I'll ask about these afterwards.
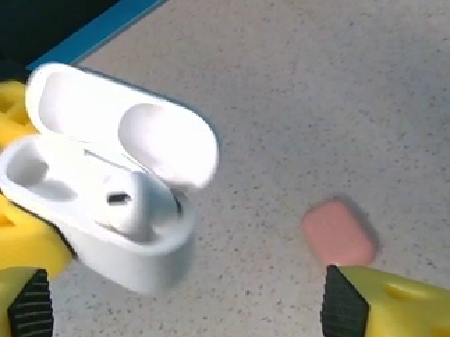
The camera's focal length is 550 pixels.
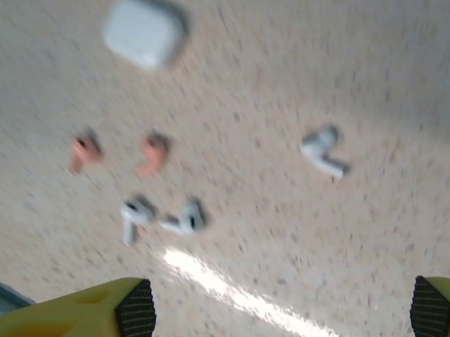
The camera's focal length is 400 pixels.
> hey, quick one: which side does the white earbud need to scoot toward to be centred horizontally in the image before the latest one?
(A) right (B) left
A
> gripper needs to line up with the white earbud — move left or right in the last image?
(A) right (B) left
A
